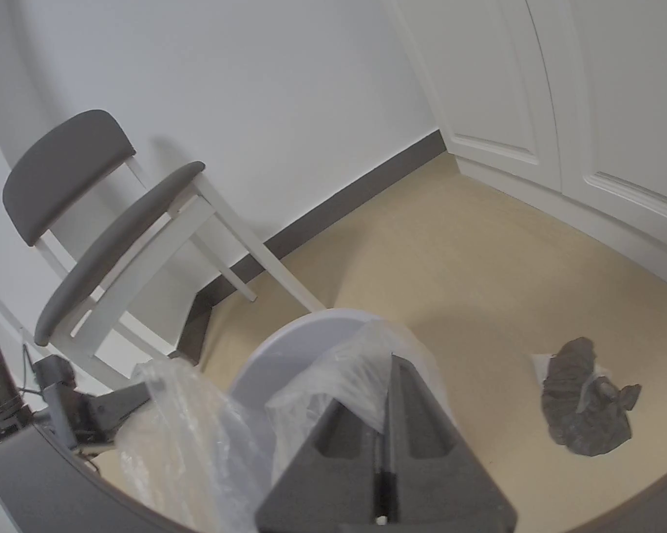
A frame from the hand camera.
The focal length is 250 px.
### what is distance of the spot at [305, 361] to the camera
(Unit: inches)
11.5 inches

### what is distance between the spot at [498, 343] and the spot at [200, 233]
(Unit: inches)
36.9 inches

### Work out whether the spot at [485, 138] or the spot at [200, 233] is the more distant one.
the spot at [200, 233]

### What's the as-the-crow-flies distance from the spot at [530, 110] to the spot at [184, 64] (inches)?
35.7 inches

